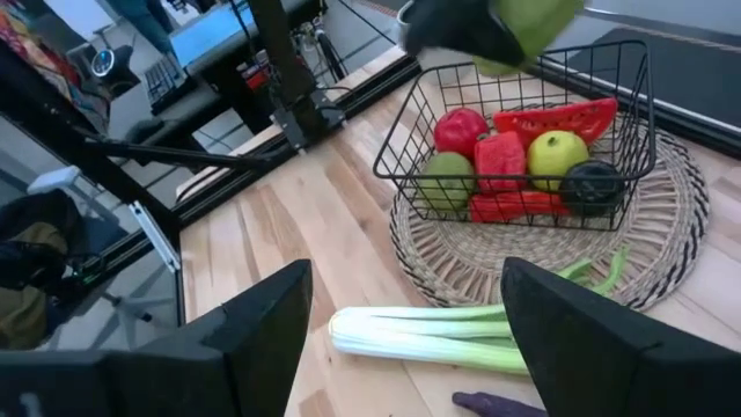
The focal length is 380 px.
The true width of the green apple at (444, 191) is 75 millimeters.
In this photo, of the red pepper at (503, 207) and the dark purple aubergine at (484, 400), the more distant one is the red pepper.
Taking depth into account, the dark purple aubergine at (484, 400) and the green apple at (444, 191) are 246 millimeters apart.
